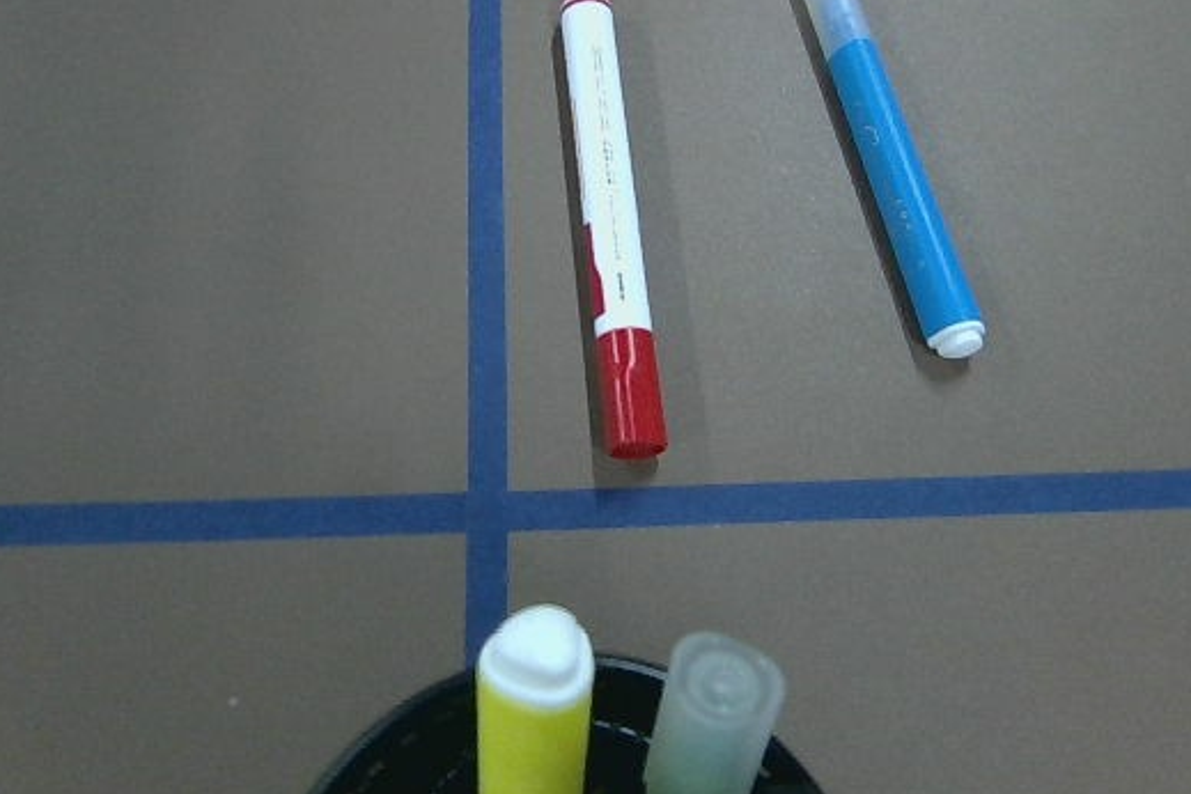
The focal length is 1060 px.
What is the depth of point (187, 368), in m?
0.28
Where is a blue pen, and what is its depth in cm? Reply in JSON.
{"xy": [893, 187], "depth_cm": 29.3}
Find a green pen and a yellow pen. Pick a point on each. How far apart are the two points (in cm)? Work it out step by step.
Green pen: pixel (710, 730), depth ≈ 16.9 cm
Yellow pen: pixel (533, 719), depth ≈ 16.9 cm
Difference in the image plane ≈ 2.8 cm
Depth difference = 16.9 - 16.9 = 0.0 cm
Total distance = √(difference in the image plane² + depth difference²) = √(2.8² + 0.0²) = 2.8 cm
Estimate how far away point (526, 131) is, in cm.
30.8
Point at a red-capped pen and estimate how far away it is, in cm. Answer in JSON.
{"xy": [609, 237], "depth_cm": 28.3}
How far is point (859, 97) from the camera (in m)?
0.30
